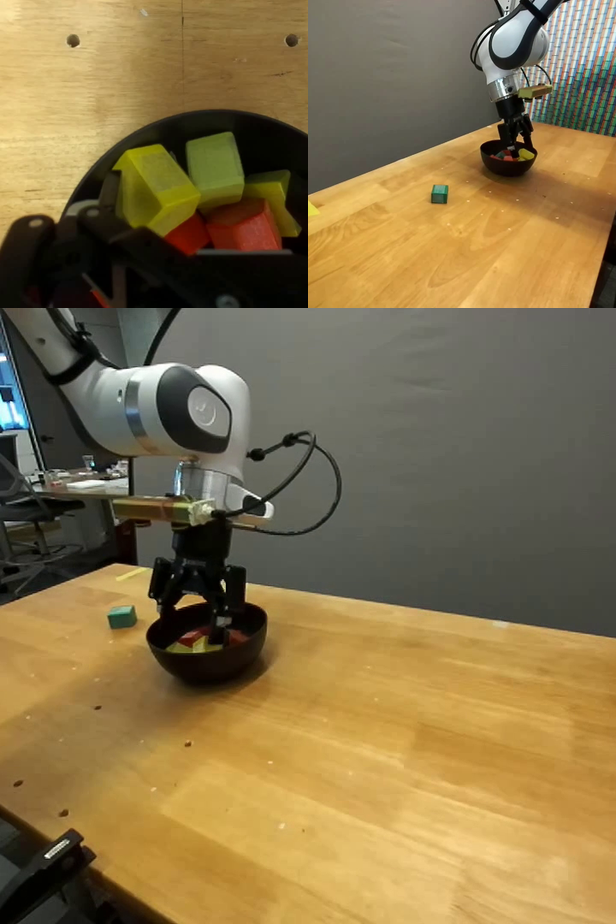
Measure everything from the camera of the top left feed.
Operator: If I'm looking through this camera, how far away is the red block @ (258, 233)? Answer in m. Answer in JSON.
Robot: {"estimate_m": 0.166}
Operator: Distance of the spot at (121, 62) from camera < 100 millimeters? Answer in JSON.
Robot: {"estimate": false}
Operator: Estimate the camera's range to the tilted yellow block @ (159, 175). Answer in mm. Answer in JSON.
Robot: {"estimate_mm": 164}
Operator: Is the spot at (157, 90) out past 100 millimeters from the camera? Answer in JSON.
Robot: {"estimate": true}
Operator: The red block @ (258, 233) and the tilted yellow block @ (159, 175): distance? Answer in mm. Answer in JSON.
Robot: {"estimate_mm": 61}
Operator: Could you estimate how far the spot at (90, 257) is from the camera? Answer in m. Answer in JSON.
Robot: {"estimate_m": 0.115}
